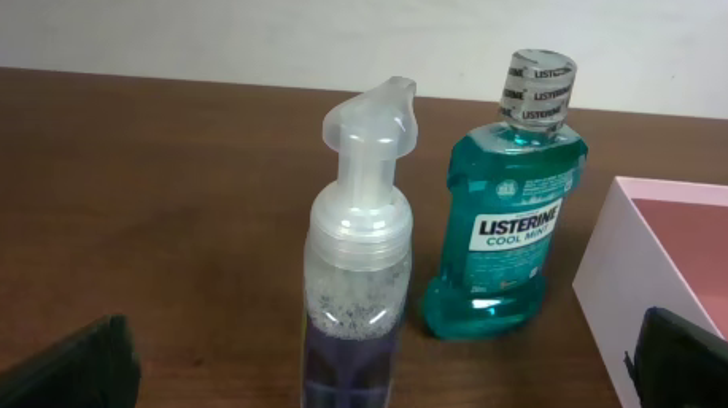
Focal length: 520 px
Q1. Should the TCP slide left or right to align with the teal mouthwash bottle @ column 507, row 227?
A1. Right

Q2. Along the gripper's forward direction, how far do the fingertips have left to the teal mouthwash bottle @ column 507, row 227? Roughly is fine.
A2. About 6 inches

